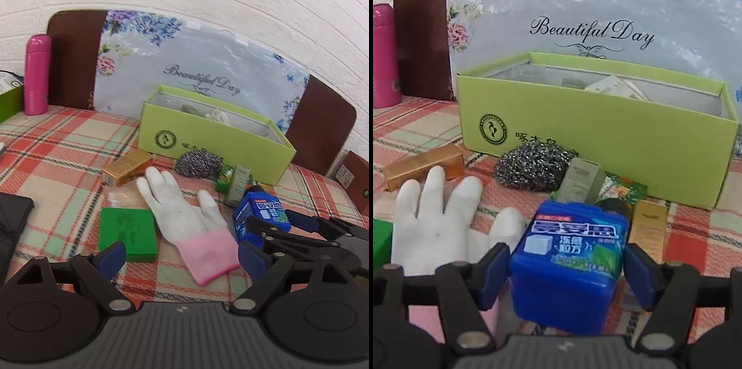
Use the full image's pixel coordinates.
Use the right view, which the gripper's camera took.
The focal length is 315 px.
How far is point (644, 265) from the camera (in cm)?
10.3
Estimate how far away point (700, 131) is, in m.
0.23
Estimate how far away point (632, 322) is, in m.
0.17
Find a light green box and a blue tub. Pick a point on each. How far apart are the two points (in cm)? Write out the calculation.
Light green box: pixel (598, 136), depth ≈ 27.4 cm
Blue tub: pixel (569, 259), depth ≈ 12.0 cm
Gap across the image ≈ 7.3 cm
Depth gap = 27.4 − 12.0 = 15.4 cm
Distance = √(gap across the image² + depth gap²) = √(7.3² + 15.4²) = 17.0 cm
